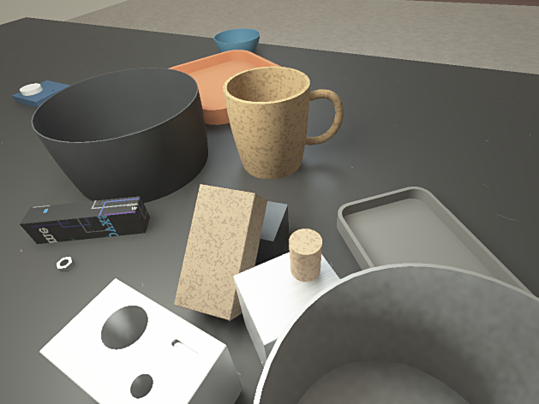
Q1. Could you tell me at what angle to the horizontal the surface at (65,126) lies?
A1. 87°

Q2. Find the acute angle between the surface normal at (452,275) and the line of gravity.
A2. 89°

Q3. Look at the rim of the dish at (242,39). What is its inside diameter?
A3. 9.9 centimetres

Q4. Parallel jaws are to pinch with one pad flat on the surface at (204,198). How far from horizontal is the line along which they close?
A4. 51°

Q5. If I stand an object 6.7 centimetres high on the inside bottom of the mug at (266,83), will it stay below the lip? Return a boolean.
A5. True

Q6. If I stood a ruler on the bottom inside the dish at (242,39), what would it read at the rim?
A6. 2.8 centimetres

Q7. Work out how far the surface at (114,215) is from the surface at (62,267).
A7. 6.7 centimetres

